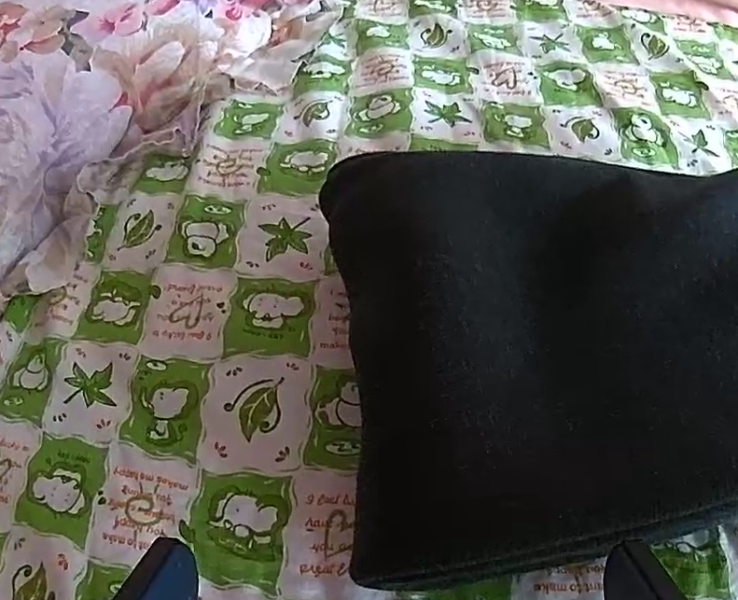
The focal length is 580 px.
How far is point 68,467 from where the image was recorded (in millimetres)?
212

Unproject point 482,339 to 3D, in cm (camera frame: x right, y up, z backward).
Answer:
(3.4, -1.1, -16.8)

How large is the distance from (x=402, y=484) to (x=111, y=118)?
0.286 m

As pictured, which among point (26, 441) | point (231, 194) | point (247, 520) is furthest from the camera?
point (231, 194)

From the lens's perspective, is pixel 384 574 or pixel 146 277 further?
pixel 146 277

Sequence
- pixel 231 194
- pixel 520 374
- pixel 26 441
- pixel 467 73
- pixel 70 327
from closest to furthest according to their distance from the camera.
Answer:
pixel 520 374
pixel 26 441
pixel 70 327
pixel 231 194
pixel 467 73

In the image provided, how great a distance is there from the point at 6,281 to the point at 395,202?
20.5cm

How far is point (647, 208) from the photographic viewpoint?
7.40 inches

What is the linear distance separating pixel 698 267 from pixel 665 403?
5.5 cm

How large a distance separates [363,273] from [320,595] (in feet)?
0.357

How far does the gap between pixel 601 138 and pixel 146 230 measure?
10.31 inches

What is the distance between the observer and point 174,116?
0.341 metres

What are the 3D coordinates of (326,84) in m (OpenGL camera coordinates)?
(-0.029, 0.142, -0.359)

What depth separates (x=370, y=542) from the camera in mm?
141

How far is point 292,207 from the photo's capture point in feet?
0.964

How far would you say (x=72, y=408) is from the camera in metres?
0.230

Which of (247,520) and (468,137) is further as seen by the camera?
(468,137)

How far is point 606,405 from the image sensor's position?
15.5cm

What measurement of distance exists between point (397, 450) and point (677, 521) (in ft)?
0.273

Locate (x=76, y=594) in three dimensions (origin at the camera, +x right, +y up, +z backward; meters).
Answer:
(-0.112, -0.105, -0.175)

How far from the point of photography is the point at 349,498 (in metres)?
0.197

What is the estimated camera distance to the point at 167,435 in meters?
0.222

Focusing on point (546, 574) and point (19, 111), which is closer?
point (546, 574)
